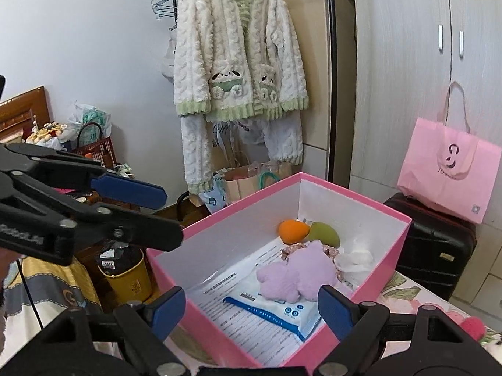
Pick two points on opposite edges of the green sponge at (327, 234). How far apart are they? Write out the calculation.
True span ≈ 5.1 cm
Endpoints: (309, 230), (339, 237)
Span in pixels = √((339 − 309)² + (237 − 230)²) = 31 px
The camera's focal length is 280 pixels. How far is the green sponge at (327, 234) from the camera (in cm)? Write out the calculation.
Distance = focal length × true span / span in pixels = 280 × 5.1 / 31 = 46.1 cm
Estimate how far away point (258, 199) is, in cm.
40.2
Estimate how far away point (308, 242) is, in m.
0.433
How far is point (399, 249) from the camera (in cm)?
33.2
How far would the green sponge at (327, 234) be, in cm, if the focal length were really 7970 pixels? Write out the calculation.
Distance = focal length × true span / span in pixels = 7970 × 5.1 / 31 = 1311.2 cm
